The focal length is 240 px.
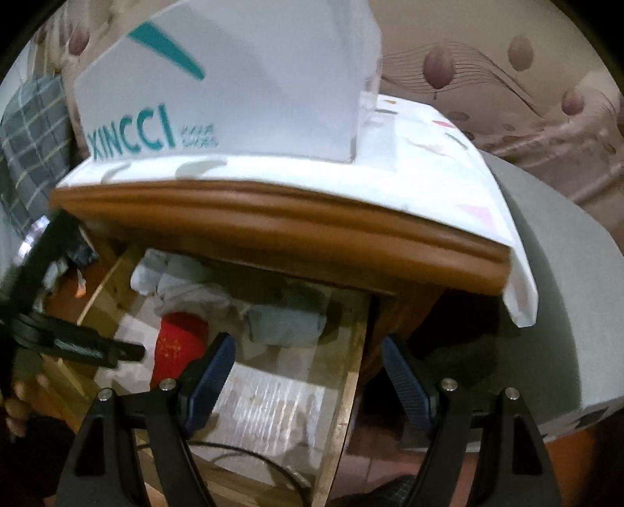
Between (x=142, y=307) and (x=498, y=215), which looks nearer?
(x=498, y=215)

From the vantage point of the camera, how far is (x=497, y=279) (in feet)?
0.283

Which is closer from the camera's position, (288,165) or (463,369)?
(288,165)

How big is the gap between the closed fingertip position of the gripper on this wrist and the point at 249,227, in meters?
0.066

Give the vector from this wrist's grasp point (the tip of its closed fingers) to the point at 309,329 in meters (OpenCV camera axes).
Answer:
(0.001, 0.039, 0.164)

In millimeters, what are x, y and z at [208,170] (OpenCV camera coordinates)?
(-53, -53, 112)

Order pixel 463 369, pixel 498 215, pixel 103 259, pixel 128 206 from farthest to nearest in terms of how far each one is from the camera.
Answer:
pixel 103 259 → pixel 463 369 → pixel 128 206 → pixel 498 215

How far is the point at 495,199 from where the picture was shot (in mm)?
108

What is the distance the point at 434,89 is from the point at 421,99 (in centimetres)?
3.4

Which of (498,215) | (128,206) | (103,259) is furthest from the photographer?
(103,259)

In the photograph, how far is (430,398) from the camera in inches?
2.53

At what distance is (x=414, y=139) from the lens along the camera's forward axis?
160 millimetres

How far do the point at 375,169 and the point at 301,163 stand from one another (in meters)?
0.038

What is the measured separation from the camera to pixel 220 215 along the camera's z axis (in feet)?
0.350

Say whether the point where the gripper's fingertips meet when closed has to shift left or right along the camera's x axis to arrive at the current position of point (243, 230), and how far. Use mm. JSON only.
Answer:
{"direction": "left", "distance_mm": 31}

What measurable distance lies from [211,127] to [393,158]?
0.112 m

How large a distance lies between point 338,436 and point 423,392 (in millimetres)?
128

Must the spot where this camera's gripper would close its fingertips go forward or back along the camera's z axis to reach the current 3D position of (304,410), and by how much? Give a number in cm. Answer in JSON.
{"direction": "forward", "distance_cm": 10.0}

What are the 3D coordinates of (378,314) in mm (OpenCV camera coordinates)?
(69, 44, 222)

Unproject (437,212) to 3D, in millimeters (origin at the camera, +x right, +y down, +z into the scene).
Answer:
(54, -23, 87)

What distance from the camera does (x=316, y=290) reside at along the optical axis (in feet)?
1.084

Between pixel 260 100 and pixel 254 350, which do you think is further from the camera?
pixel 254 350

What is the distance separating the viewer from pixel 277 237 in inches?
4.05

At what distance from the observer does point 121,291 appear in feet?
0.947

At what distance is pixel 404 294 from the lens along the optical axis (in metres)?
0.158

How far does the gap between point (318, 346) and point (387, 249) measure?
0.213 meters

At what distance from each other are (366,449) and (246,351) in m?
0.341
